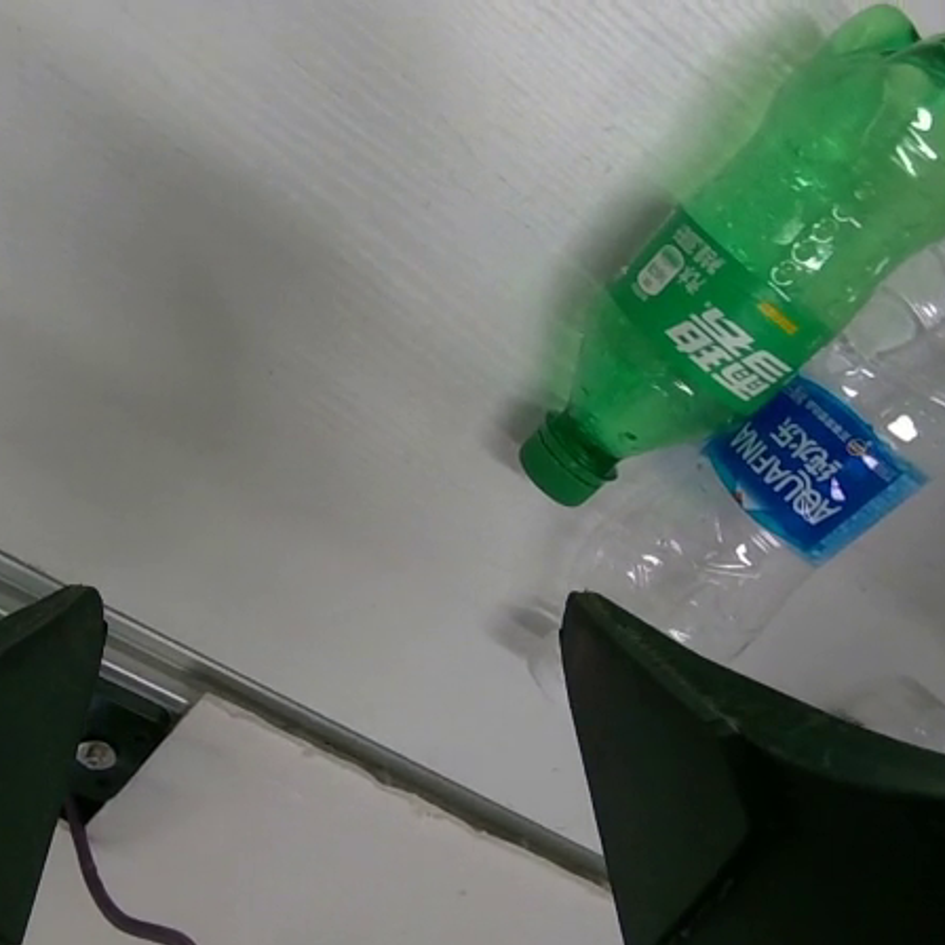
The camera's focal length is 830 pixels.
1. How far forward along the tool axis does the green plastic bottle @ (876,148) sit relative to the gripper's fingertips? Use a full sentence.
The gripper's remaining advance to be level with the green plastic bottle @ (876,148) is 12 centimetres.
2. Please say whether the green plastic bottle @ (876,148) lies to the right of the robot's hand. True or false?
True
